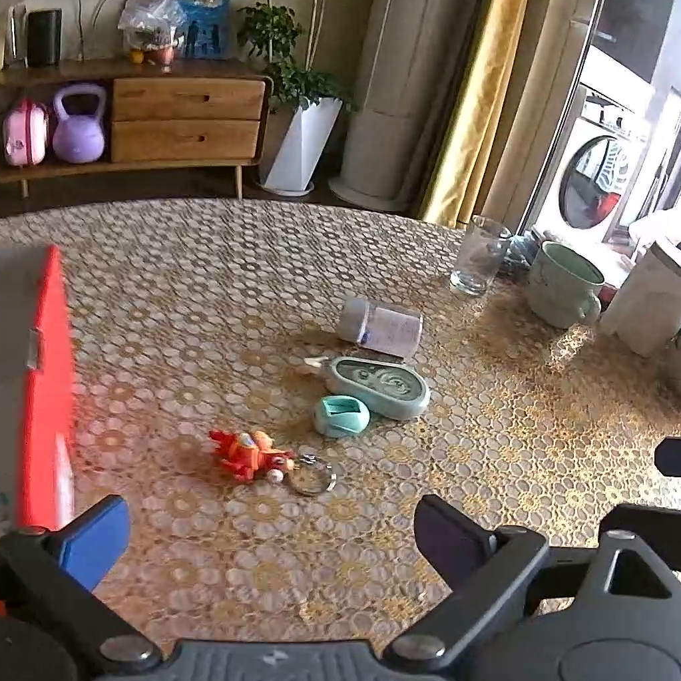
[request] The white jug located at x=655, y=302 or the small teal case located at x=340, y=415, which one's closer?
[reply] I'd say the small teal case.
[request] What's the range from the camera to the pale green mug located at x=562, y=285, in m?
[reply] Its depth is about 0.471 meters.
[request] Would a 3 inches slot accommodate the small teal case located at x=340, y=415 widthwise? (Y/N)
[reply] Y.
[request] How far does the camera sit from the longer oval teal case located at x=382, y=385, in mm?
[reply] Roughly 370 millimeters from the viewpoint.
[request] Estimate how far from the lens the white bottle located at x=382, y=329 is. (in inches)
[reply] The depth is 15.5 inches.
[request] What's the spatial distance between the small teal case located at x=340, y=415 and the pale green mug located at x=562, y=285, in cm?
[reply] My estimate is 33.1 centimeters.
